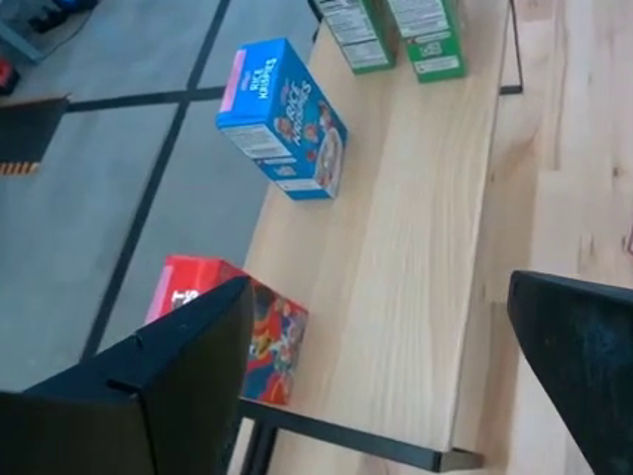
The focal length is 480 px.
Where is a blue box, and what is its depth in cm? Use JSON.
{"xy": [277, 119], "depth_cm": 33.2}
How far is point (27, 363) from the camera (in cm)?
189.4
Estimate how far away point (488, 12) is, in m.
0.439
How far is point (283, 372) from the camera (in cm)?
34.7
